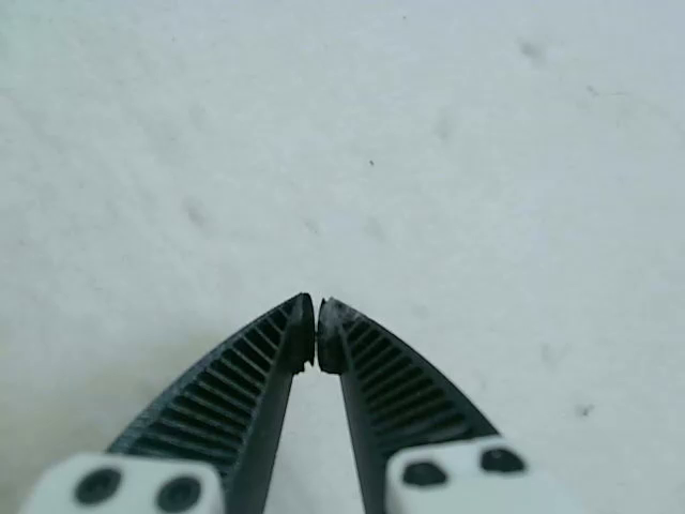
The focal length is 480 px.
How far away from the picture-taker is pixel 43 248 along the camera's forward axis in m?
0.167

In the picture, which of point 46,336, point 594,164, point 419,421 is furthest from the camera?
point 594,164

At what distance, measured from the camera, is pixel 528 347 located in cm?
18.9

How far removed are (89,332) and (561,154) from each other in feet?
0.675

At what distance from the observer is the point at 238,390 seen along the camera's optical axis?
10.0cm

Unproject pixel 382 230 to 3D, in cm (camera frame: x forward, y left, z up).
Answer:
(19.0, -1.8, 0.7)

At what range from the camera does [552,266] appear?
20.2cm

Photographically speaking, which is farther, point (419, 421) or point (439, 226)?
point (439, 226)

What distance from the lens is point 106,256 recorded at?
169 mm

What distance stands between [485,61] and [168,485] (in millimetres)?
214

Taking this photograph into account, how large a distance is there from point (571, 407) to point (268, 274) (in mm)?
125

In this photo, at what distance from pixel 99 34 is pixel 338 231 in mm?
124

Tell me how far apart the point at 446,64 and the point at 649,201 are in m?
0.112

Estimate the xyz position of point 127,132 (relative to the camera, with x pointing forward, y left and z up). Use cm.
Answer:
(18.4, 7.9, 4.4)

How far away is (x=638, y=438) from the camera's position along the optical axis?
0.611 ft

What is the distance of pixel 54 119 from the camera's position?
0.182 m

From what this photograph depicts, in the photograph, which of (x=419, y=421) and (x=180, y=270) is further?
(x=180, y=270)

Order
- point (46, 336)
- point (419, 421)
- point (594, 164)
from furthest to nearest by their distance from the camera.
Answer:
point (594, 164) > point (46, 336) > point (419, 421)

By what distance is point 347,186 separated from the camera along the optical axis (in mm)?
192

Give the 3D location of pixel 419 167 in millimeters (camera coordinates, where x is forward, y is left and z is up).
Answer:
(201, -34, 34)

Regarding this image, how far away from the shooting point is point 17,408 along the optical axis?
0.150m

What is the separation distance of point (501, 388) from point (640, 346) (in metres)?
0.065
